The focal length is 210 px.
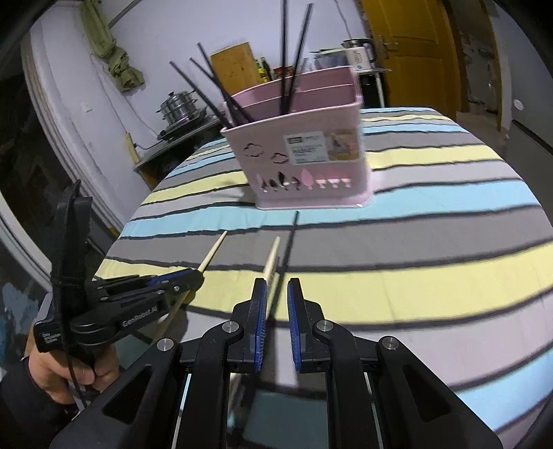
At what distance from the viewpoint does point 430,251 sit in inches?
5.84

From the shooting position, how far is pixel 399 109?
42.2 centimetres

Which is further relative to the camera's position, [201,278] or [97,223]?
[97,223]

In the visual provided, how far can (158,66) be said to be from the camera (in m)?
1.106

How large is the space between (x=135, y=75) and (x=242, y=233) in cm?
183.0

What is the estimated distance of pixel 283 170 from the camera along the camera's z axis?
8.70 inches

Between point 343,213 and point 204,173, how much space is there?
0.317 m

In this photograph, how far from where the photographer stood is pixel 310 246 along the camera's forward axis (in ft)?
0.660

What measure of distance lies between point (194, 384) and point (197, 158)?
578 millimetres

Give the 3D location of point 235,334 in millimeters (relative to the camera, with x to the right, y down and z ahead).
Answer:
(-15, 39, 73)

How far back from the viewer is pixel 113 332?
98 mm

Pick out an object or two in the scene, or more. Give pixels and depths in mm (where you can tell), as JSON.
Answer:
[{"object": "wooden chopstick", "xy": [273, 255], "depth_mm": 207}, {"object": "yellow door", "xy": [415, 52]}, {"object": "basket", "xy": [301, 166], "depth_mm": 210}, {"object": "kettle", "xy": [359, 56]}]

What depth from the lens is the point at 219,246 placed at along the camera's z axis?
24.5 cm

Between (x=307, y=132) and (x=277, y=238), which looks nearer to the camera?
(x=307, y=132)

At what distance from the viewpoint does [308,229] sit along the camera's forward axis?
0.217m

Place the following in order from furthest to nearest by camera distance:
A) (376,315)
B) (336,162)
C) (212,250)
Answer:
(212,250) → (336,162) → (376,315)

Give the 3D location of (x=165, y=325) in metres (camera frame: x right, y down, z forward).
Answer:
(-0.116, 0.099, 0.187)

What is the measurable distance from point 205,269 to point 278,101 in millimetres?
203
